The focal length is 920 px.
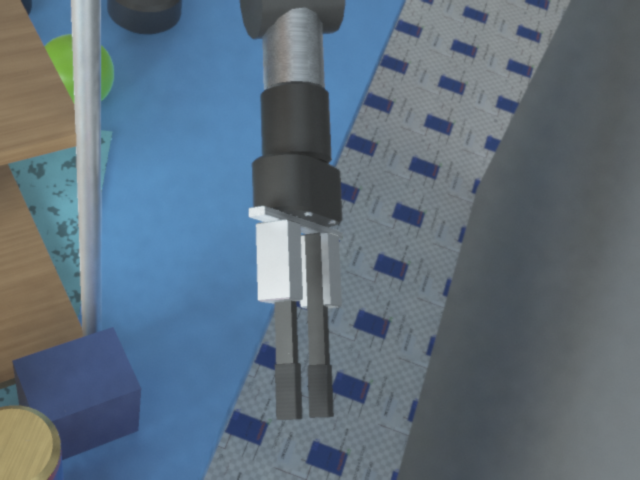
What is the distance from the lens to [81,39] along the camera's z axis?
433 mm

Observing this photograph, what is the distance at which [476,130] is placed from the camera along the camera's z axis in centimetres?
220.5

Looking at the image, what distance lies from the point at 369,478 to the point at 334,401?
0.514 ft

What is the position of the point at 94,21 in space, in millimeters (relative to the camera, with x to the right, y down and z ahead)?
(-104, -101, 426)

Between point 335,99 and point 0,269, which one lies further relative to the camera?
point 335,99

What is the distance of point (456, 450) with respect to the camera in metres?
1.16

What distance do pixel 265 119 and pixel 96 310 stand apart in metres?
0.17

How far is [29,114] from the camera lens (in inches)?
19.30

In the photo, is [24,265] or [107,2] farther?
[107,2]

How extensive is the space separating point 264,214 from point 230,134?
0.953 ft

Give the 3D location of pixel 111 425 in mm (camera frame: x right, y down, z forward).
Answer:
(-141, 126, 625)

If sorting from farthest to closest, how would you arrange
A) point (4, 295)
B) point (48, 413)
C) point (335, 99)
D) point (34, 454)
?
1. point (335, 99)
2. point (4, 295)
3. point (48, 413)
4. point (34, 454)

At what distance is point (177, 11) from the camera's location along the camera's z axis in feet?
2.95

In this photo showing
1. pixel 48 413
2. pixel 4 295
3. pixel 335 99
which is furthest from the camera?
pixel 335 99

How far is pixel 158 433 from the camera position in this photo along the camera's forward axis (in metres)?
0.66

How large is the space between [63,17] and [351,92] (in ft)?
0.95

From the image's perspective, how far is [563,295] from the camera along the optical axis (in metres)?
0.90

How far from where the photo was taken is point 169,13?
2.917 ft

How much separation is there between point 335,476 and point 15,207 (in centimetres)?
101.6

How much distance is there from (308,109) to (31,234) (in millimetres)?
260

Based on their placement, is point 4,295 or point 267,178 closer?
point 267,178

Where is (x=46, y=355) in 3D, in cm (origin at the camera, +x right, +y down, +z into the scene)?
(-17.9, 7.6, 60.4)

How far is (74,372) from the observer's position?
1.971 ft
